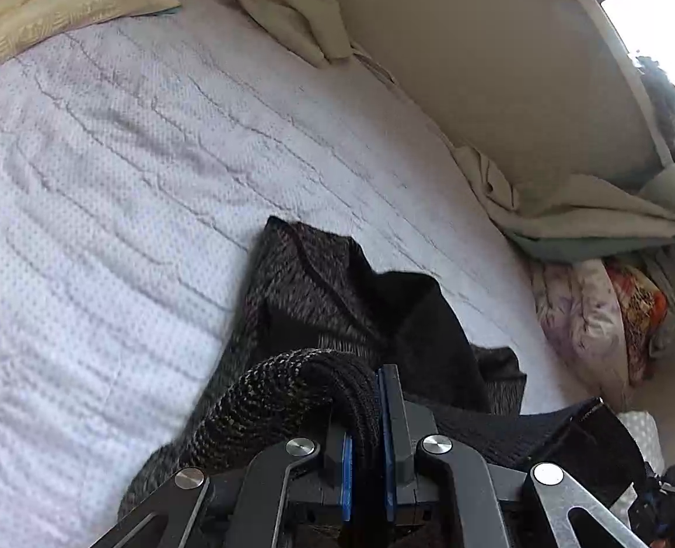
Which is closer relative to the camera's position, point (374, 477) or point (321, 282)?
point (374, 477)

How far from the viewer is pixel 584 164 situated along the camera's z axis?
758 millimetres

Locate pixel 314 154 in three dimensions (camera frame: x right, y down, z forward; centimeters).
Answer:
(-3.1, -15.8, 45.5)

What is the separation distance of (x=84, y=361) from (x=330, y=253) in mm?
264

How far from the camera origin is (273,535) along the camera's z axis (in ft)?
0.167

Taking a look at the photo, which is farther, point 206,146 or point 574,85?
point 574,85

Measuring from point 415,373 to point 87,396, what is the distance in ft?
1.003

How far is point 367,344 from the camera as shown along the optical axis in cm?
37.1

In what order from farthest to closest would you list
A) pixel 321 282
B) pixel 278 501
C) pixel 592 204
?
pixel 592 204 > pixel 321 282 > pixel 278 501

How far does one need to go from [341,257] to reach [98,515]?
13.08 inches

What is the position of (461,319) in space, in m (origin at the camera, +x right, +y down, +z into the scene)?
(0.187, 0.069, 0.515)

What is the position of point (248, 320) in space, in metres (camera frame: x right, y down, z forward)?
(-0.073, 0.037, 0.283)

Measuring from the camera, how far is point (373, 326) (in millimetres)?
385

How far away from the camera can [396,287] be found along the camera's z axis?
405 millimetres

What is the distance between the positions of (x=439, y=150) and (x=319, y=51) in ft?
1.156

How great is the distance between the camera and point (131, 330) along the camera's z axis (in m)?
0.232

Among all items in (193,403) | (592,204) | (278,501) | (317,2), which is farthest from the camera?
(592,204)

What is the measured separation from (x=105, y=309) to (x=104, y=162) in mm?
142

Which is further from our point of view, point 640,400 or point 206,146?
point 640,400

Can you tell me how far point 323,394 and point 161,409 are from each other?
0.181 meters

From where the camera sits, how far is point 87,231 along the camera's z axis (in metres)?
0.239

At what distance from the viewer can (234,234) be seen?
338 millimetres

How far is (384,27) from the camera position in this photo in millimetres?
642
